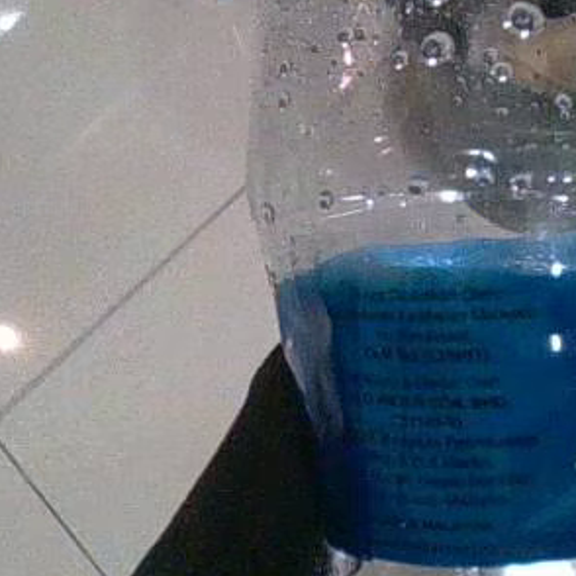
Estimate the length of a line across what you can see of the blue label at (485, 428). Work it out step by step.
Actual size ≈ 2.8 cm
Endpoints: (480, 242), (490, 563)
Size in the image = √((490 - 480)² + (563 - 242)²) = 321 px
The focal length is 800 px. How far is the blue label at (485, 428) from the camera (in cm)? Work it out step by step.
Distance = focal length × actual size / size in the image = 800 × 2.8 / 321 = 7.0 cm
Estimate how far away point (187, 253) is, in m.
0.680
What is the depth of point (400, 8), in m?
0.080
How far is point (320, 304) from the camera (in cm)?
7.4
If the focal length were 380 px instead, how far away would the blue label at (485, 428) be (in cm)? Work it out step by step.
Distance = focal length × actual size / size in the image = 380 × 2.8 / 321 = 3.3 cm
